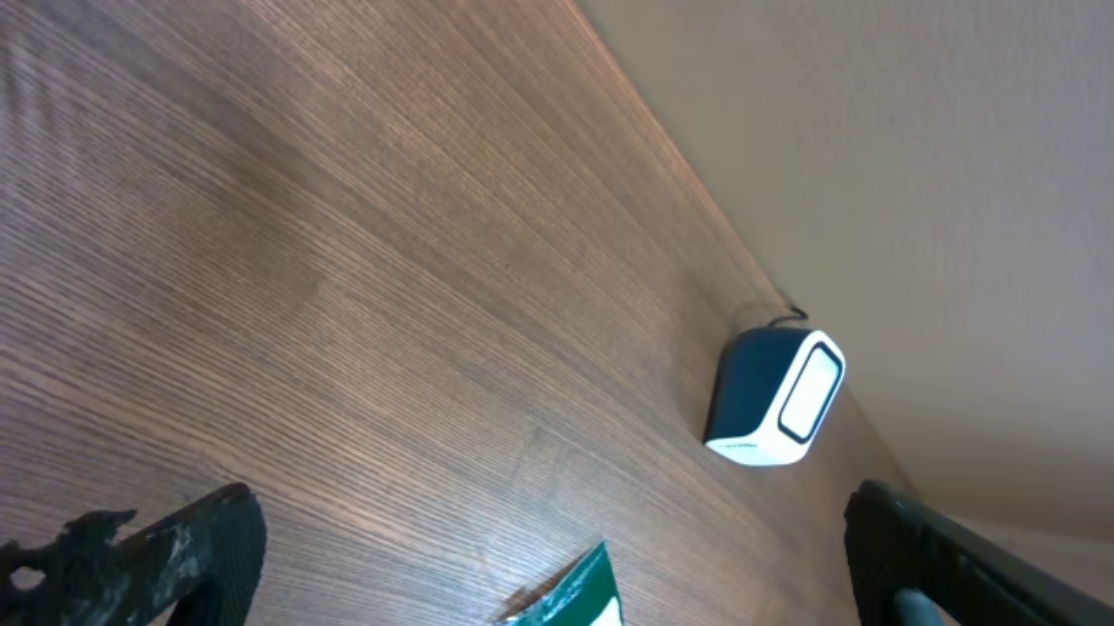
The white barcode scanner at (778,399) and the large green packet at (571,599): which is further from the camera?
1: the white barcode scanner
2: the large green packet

1

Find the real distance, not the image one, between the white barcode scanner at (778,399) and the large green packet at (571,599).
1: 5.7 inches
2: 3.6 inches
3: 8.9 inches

3

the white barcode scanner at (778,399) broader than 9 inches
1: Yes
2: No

2

